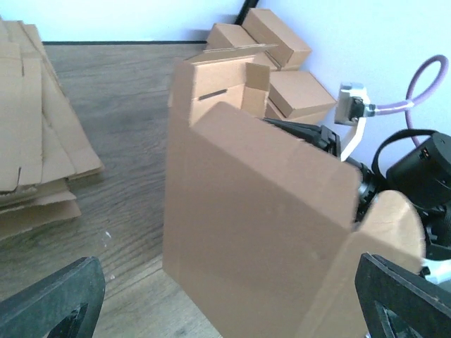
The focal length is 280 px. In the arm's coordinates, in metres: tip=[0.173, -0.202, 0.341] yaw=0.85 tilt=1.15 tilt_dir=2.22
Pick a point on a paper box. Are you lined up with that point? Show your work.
Paper box: at (263, 246)
Spot straight below the gripper: below the image
Error right in the image: about 0.054 m
Error up in the image: about 0.043 m
Image right, in the arm's axes = (cos(yaw), sin(yaw)) = (cos(0.85), sin(0.85)) = (0.660, 0.751)
Image up, in the arm's axes = (-sin(yaw), cos(yaw)) = (-0.751, 0.660)
Move = error right * image right + error up * image up = 0.054 * (0.660, 0.751) + 0.043 * (-0.751, 0.660) = (0.003, 0.069) m
New position = tip + move = (0.173, -0.202) + (0.003, 0.069) = (0.176, -0.133) m
Length of the move = sqrt(0.003^2 + 0.069^2) = 0.069 m
Lined up (within 0.02 m)? 0.069 >= 0.02, so no
